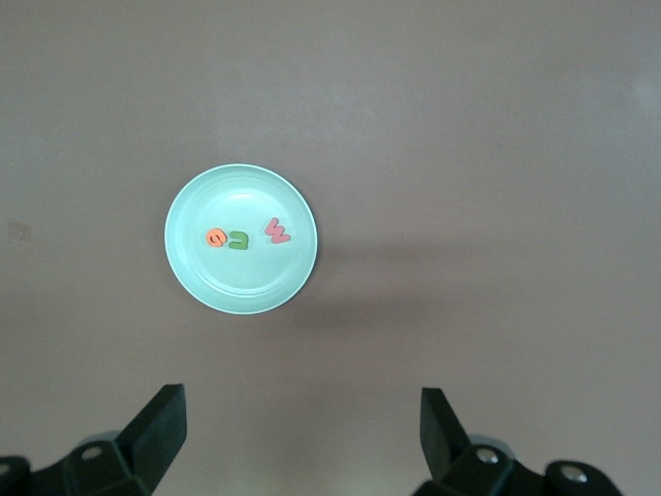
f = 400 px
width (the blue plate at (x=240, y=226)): 196mm
